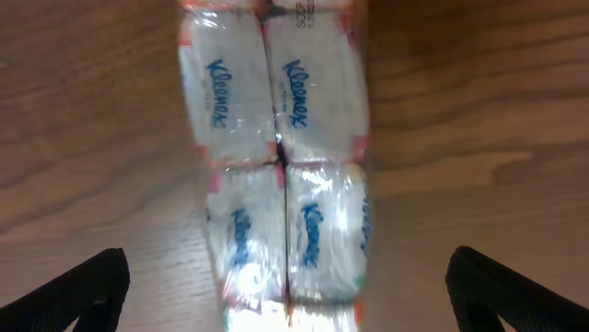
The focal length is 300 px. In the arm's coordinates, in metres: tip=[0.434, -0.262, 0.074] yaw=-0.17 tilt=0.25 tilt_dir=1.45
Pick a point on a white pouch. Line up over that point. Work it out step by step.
White pouch: pixel (316, 68)
Going straight down, the gripper lands at: (292, 248)
Error right in the image ≈ 0.007 m
Error up in the image ≈ 0.065 m
Image right, in the arm's axes = (cos(yaw), sin(yaw)) = (cos(-0.17), sin(-0.17)) = (0.986, -0.169)
Image up, in the arm's axes = (-sin(yaw), cos(yaw)) = (0.169, 0.986)
Move = error right × image right + error up × image up = 0.007 × (0.986, -0.169) + 0.065 × (0.169, 0.986) = (0.018, 0.063) m
Goal = tip + move = (0.434, -0.262) + (0.018, 0.063) = (0.452, -0.199) m
Distance to move = √(0.018² + 0.063²) = 0.066 m
Lined up before the move (within 0.02 m)? 0.066 ≥ 0.02, so no
